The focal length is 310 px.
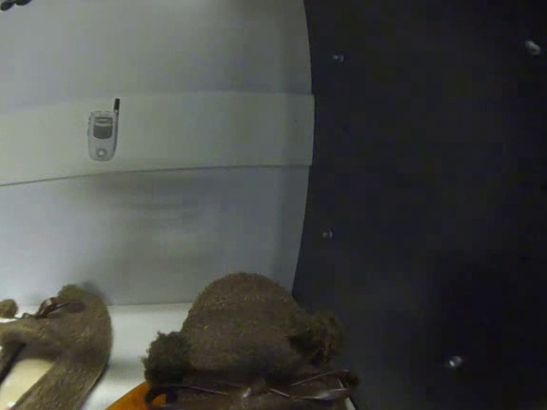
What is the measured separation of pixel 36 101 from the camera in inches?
7.20

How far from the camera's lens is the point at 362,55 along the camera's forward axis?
6.70 inches

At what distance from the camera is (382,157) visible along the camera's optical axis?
0.17 metres

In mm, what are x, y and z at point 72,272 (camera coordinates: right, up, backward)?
(-186, -71, -241)

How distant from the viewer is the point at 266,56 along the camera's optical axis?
0.23m

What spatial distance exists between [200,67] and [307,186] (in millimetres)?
144

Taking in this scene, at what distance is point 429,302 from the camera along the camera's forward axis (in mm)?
133

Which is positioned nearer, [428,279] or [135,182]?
[428,279]

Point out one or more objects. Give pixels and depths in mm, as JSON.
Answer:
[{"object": "pale strip", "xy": [144, 140], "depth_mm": 222}, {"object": "shelf floor", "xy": [129, 330], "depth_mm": 239}]

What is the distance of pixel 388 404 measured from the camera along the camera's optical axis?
141 mm

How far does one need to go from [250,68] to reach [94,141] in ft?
0.46

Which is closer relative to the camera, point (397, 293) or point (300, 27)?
point (397, 293)

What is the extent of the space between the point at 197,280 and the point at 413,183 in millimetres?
217

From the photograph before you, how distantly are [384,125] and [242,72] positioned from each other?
124 millimetres

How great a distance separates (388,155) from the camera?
0.17m

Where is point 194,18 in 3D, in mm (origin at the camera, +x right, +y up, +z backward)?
(-49, 173, -202)

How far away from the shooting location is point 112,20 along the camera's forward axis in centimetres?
18.2

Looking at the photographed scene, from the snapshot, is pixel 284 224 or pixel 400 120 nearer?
pixel 400 120
